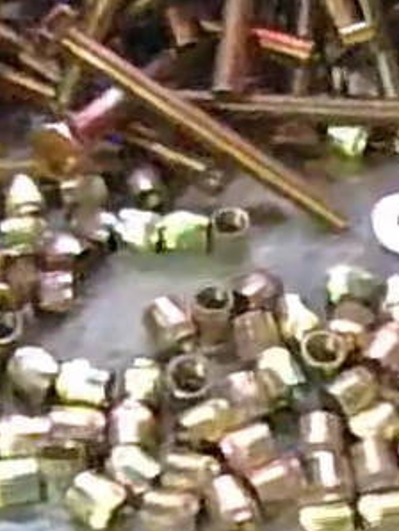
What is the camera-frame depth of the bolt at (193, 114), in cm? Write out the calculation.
Opposite edges: (49, 22), (344, 226)
Actual size across the line of sight ≈ 10.7 cm
Size in pixels = √((344 - 49)² + (226 - 22)²) = 359 px
Focal length ≈ 1070 px
Depth = focal length · actual size / size in pixels = 1070 · 10.7 / 359 = 31.9 cm
